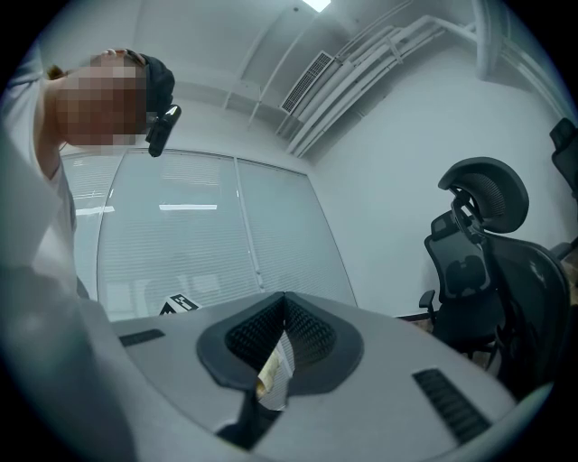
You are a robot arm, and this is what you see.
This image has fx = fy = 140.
Is the spot at (252, 291) or is the spot at (299, 189) the farther one from the camera? the spot at (299, 189)
Quick one: the spot at (295, 165) or the spot at (376, 305), which is farther out from the camera? the spot at (295, 165)
What is the depth value of the spot at (318, 279)? 4.2 ft
The spot at (213, 280): less than 6 ft from camera? (Y/N) Y
For this image, determine the depth of the spot at (368, 248). 4.9 ft
What's the as-the-crow-flies distance from the spot at (376, 305) to the spot at (295, 165)? 7.1 ft
